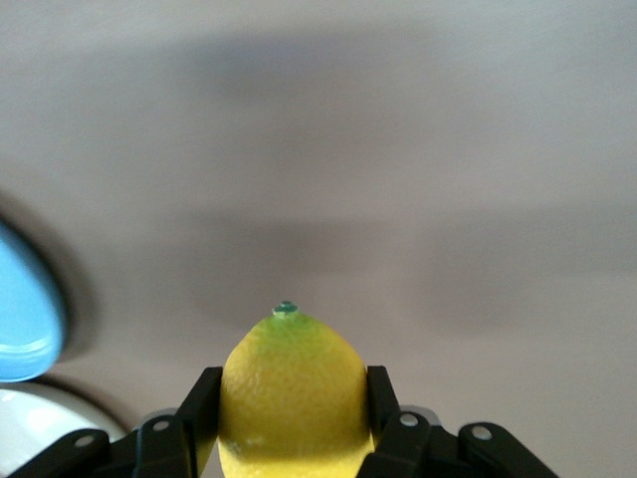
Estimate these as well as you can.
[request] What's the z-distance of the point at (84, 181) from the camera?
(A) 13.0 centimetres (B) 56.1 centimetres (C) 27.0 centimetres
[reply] C
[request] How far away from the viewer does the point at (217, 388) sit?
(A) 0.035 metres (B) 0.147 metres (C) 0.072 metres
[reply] B
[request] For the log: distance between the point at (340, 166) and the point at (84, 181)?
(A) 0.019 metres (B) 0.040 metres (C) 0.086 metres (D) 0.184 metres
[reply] D
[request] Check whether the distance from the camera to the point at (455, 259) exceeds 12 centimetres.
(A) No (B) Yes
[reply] B
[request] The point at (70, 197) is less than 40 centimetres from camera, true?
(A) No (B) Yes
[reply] B
